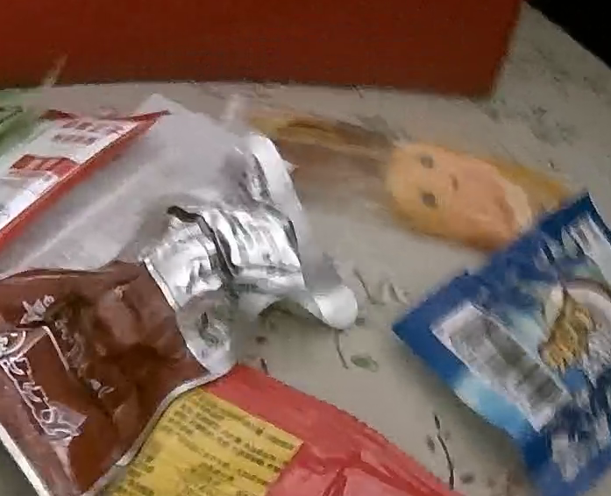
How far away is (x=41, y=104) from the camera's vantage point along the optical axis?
23.9 centimetres

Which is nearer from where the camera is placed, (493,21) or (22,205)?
(22,205)

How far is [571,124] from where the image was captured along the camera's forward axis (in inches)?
10.84

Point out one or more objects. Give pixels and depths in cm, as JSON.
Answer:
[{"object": "brown pouch", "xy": [81, 369], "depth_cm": 14.7}, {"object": "blue packet", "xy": [555, 351], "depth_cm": 16.9}]

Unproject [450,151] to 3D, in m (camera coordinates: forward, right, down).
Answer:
(0.228, 0.051, -0.035)

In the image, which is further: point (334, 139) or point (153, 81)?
point (153, 81)

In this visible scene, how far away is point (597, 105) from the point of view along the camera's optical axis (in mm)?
292

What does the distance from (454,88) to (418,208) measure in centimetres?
8.7

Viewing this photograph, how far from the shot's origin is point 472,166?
0.226 metres

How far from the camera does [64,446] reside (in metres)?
0.135

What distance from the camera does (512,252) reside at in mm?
197

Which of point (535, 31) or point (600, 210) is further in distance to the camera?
point (535, 31)

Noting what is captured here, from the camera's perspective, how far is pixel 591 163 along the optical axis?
256 mm

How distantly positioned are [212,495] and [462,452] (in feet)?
0.226

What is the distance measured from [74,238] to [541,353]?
132 mm

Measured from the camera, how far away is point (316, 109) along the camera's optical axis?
9.97 inches

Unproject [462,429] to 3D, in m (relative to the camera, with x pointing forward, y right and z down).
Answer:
(0.167, 0.043, 0.047)

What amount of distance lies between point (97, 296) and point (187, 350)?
2.6 cm
